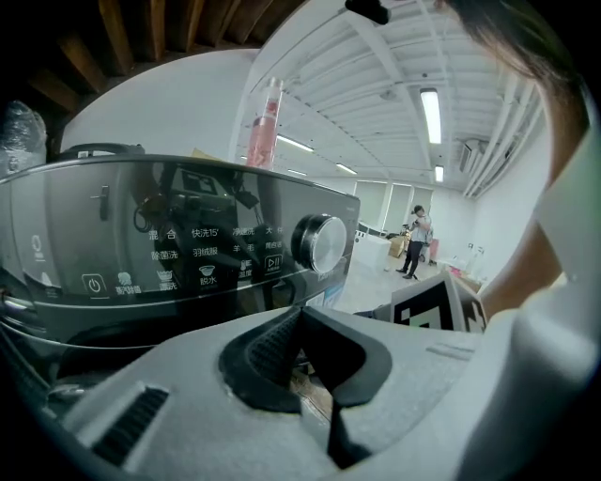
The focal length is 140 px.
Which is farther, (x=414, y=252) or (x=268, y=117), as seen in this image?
(x=414, y=252)

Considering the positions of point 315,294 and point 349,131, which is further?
point 349,131

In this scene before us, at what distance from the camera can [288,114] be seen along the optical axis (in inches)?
90.72

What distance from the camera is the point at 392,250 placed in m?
3.950

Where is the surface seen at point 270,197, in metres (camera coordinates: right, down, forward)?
(-0.023, -0.030, 0.106)

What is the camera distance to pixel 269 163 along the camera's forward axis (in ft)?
0.728

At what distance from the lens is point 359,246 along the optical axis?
123.50 inches

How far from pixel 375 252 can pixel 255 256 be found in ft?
10.521

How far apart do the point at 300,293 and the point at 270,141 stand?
239 millimetres

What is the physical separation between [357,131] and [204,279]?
3701 mm

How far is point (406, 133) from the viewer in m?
2.020

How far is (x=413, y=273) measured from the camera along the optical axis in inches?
103.98

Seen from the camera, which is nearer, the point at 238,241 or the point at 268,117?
the point at 238,241

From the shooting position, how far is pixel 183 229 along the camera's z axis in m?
0.071

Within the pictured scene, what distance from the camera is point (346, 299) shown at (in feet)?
5.966

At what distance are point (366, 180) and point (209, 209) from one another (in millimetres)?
6188

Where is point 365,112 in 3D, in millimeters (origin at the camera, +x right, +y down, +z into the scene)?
(1134, -2161, 1864)

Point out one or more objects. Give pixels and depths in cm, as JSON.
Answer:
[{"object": "control panel", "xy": [188, 245], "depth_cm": 7.5}]
